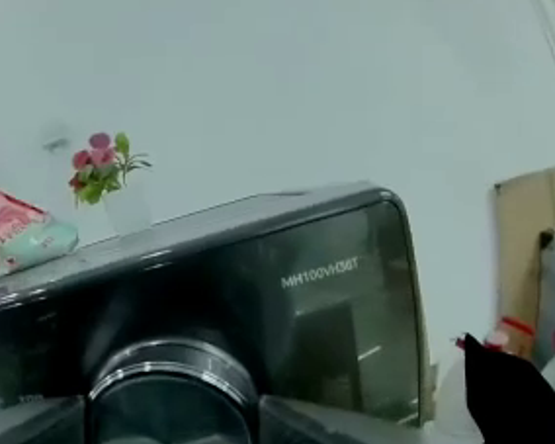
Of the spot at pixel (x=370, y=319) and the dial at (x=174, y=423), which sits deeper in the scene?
The more distant is the spot at pixel (x=370, y=319).
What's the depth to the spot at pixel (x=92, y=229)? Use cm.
It's 79.4 cm away.
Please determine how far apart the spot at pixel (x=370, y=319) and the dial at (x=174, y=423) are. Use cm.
Estimated: 8.0 cm.
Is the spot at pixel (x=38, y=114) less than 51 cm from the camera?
no
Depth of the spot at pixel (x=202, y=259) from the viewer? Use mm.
98 mm, roughly.
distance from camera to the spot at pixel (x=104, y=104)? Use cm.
Looks like 76.4 cm.
